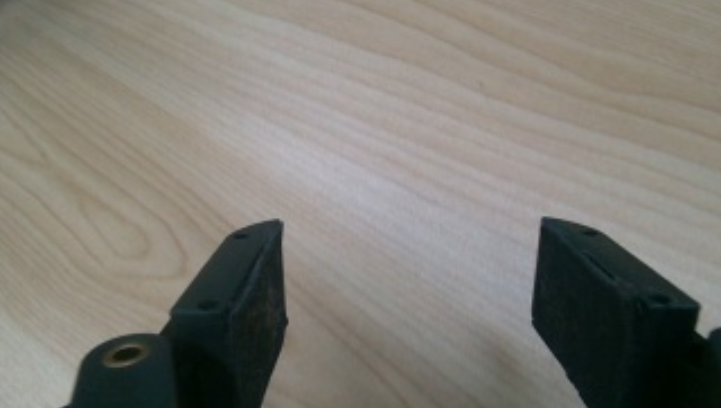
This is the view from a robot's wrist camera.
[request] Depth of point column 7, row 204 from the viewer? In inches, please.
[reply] Approx. 6.1 in
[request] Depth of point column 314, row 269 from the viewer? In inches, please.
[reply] Approx. 5.3 in
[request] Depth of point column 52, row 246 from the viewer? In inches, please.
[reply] Approx. 5.7 in
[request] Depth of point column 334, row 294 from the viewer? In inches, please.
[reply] Approx. 5.1 in
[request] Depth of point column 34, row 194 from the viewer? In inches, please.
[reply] Approx. 6.1 in
